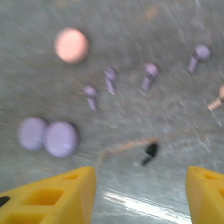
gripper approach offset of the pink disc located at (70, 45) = 22 cm
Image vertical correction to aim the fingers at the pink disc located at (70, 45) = Up
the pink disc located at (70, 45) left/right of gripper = Left
